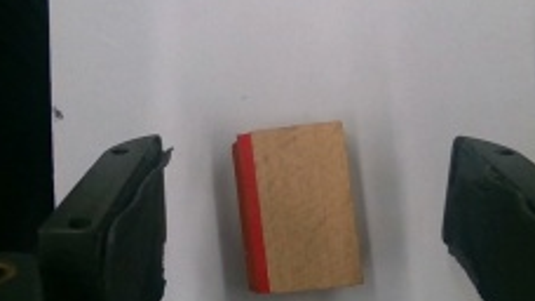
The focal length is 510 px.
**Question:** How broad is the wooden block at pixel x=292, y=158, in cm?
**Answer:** 2.4

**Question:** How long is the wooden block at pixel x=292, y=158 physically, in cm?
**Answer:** 3.5

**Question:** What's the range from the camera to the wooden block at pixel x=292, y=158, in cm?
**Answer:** 11.1

